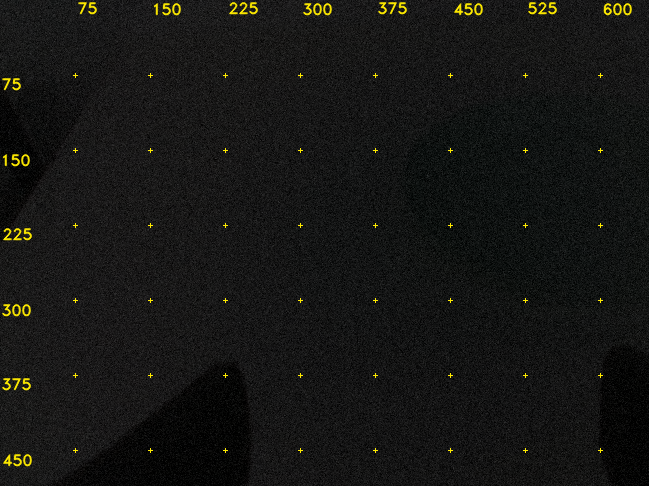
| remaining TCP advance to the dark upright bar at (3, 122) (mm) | 285 |
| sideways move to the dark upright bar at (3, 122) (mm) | left by 256 |
